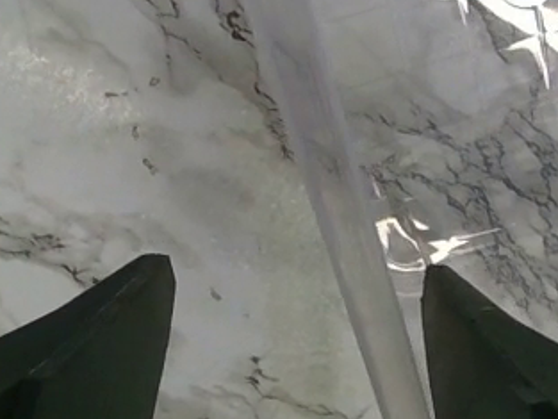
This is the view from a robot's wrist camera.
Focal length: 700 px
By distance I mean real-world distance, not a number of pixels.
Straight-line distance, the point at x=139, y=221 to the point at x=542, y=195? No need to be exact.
roughly 141mm
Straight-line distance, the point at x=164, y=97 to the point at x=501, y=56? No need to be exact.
roughly 108mm
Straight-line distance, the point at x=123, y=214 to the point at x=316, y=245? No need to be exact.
roughly 66mm
